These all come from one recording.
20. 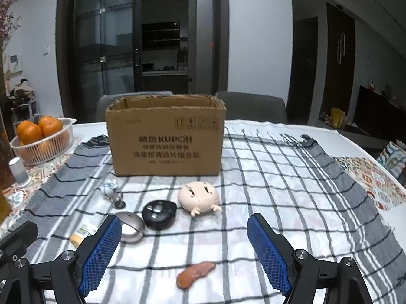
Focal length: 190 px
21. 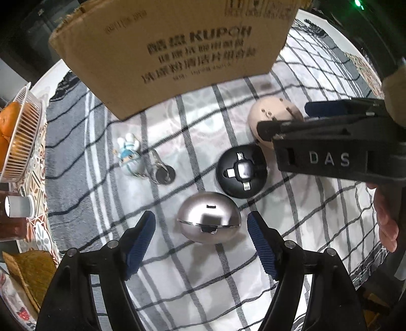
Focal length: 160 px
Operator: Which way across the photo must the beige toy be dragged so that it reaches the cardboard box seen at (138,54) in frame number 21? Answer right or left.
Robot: left
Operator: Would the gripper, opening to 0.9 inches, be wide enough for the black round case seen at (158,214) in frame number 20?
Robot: No
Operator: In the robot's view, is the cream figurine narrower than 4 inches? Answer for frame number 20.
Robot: Yes
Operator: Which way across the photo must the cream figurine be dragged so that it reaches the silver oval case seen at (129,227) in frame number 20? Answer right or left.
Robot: left
